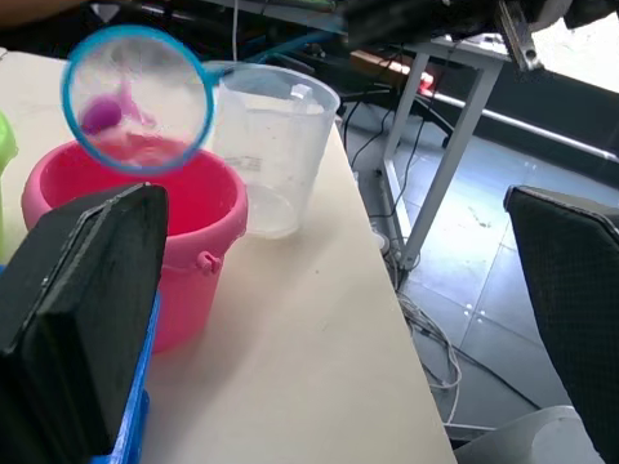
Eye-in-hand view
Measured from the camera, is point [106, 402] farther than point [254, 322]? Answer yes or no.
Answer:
no
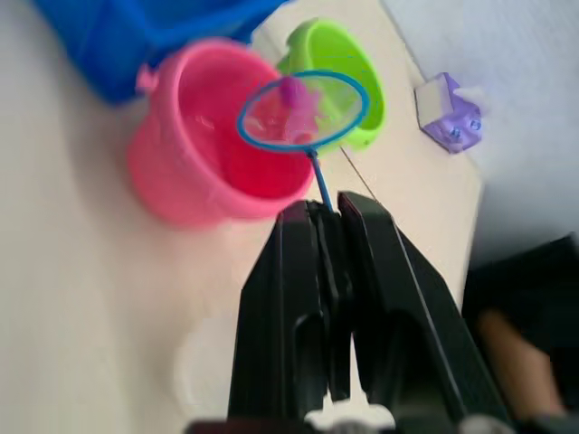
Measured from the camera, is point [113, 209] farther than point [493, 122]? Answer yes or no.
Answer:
no
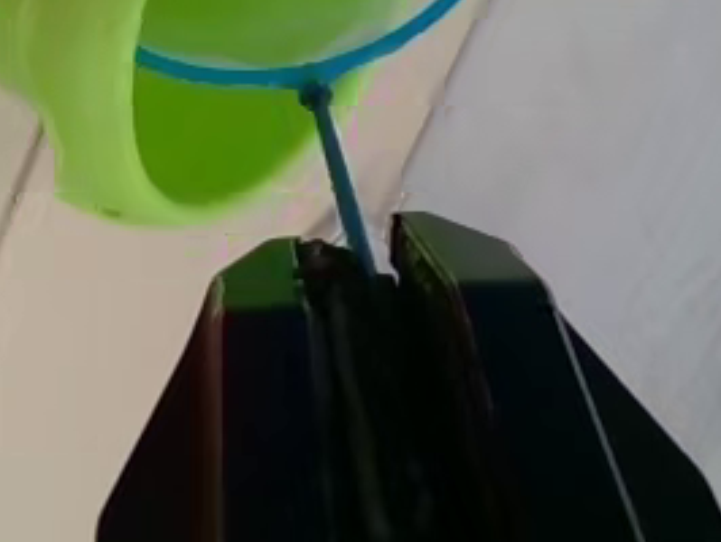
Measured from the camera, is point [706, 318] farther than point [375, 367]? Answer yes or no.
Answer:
yes
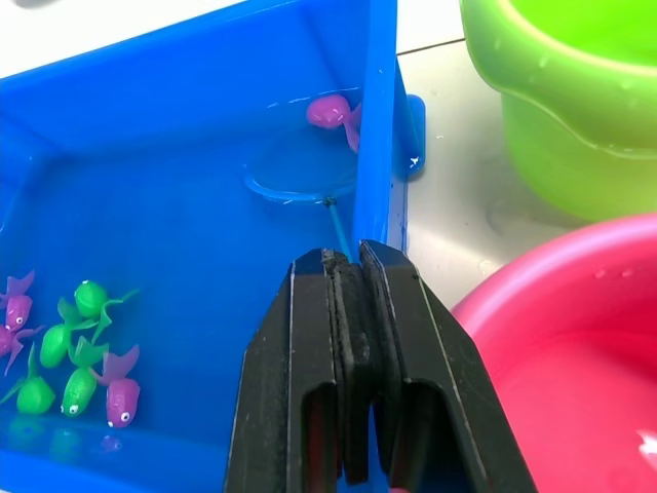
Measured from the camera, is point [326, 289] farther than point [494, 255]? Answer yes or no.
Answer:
no
